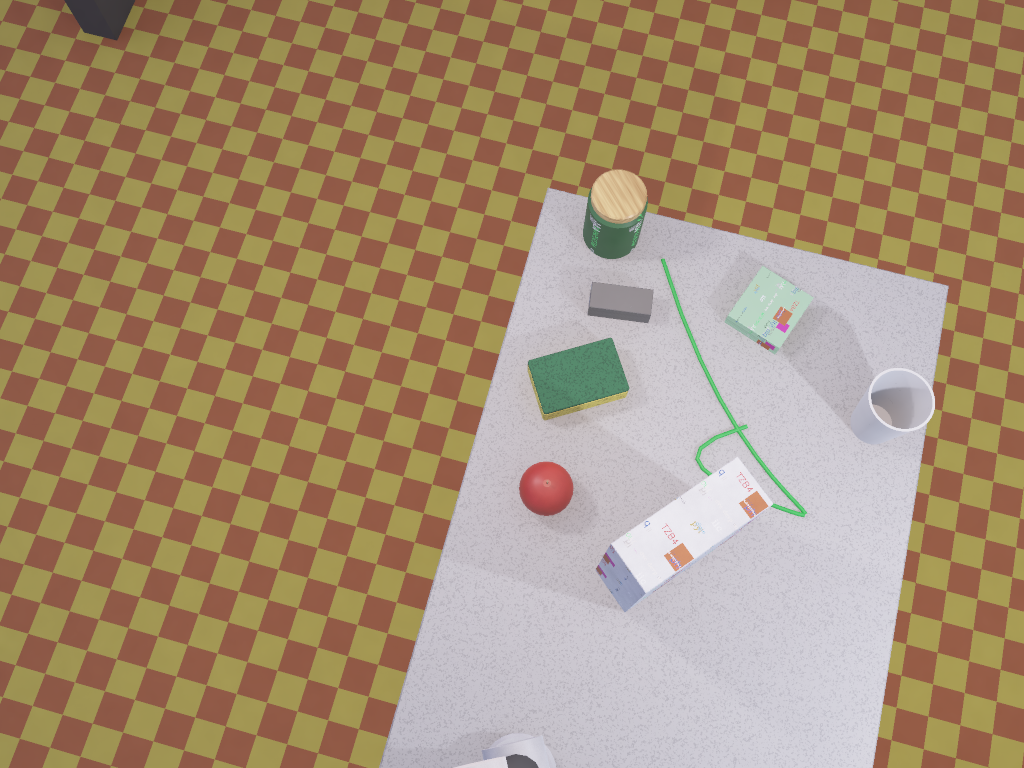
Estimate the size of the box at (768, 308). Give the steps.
Physical span ≈ 9.2 cm
Endpoints: (749, 337), (787, 281)
Span in the image = √((787 - 749)² + (337 - 281)²) = 68 px
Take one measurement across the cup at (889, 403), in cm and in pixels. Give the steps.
Physical span ≈ 10.2 cm
Endpoints: (850, 419), (930, 388)
Span in the image = √((930 - 850)² + (419 - 388)²) = 86 px
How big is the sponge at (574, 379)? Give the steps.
Physical span ≈ 11.5 cm
Endpoints: (534, 391), (621, 366)
Span in the image = √((621 - 534)² + (391 - 366)²) = 91 px
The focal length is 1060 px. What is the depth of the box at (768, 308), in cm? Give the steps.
Depth = focal length × physical span / span in the image = 1060 × 9.2 / 68 = 143.4 cm
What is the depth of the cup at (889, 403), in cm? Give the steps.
Depth = focal length × physical span / span in the image = 1060 × 10.2 / 86 = 125.7 cm
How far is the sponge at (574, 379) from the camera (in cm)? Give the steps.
Depth = focal length × physical span / span in the image = 1060 × 11.5 / 91 = 134.0 cm
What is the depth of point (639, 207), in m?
1.302
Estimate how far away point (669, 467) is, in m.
1.325
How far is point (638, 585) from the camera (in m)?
1.088
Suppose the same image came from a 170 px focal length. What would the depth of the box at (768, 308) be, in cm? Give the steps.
Depth = focal length × physical span / span in the image = 170 × 9.2 / 68 = 23.0 cm
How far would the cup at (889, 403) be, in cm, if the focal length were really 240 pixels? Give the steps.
Depth = focal length × physical span / span in the image = 240 × 10.2 / 86 = 28.5 cm
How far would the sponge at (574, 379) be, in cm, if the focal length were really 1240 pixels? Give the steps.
Depth = focal length × physical span / span in the image = 1240 × 11.5 / 91 = 156.7 cm
